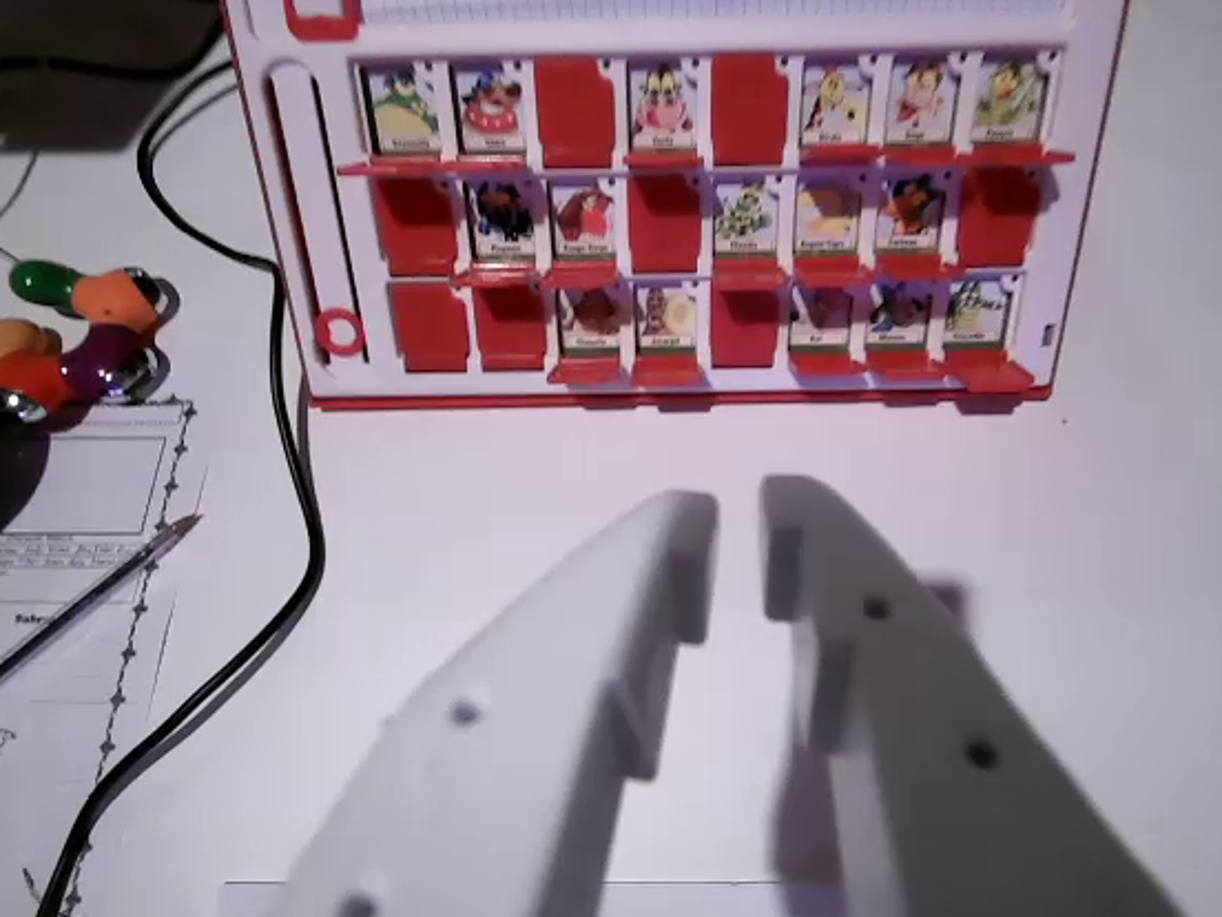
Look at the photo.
The width across the card at <399, 100> works out to 0.9 in.
Seen from the camera, the card at <399, 100> lies at a depth of 10.8 in.
